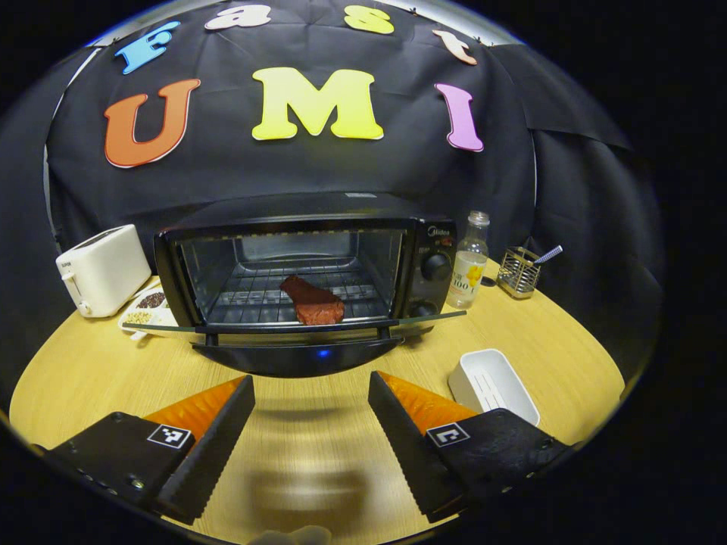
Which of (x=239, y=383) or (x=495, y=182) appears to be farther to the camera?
(x=495, y=182)

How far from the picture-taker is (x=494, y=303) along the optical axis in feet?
1.47

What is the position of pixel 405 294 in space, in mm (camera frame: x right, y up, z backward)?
(50, -28, -279)

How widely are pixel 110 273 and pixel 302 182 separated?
19.59 inches

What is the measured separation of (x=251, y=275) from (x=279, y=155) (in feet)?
1.15

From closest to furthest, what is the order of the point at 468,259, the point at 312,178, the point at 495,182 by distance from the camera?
the point at 468,259 < the point at 312,178 < the point at 495,182

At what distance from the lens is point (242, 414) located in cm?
10.1

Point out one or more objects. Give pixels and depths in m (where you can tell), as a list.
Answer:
- wire holder (519, 270)
- white toaster (102, 268)
- wooden table (82, 370)
- white tub (492, 383): 0.249 m
- clear bottle (470, 259)

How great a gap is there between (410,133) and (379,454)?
30.02 inches

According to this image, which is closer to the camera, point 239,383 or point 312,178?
point 239,383

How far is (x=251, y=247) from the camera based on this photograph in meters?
0.44

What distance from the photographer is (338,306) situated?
0.951 ft

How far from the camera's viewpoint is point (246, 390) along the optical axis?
115 millimetres

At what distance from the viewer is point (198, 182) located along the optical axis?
0.45 m

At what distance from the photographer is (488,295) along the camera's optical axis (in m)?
0.47

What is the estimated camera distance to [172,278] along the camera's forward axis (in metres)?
0.21

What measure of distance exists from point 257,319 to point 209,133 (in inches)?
20.88

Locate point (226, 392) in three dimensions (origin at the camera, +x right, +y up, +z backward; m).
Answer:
(-0.072, -0.077, -0.102)
